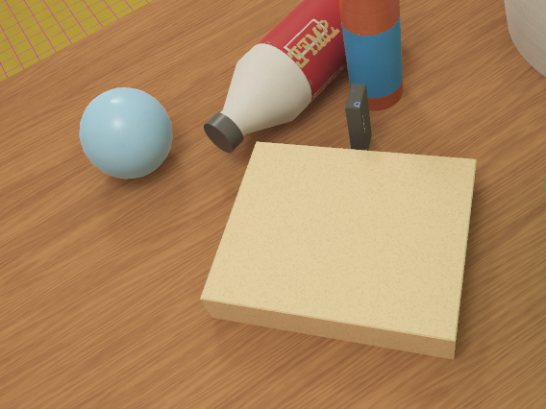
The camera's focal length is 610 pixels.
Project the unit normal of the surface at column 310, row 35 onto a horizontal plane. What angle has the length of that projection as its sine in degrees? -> 29 degrees
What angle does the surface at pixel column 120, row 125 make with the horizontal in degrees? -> 36 degrees
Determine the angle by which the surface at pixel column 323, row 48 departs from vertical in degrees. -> 35 degrees
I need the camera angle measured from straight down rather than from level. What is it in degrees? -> 37 degrees
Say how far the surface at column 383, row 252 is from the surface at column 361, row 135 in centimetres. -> 10 cm
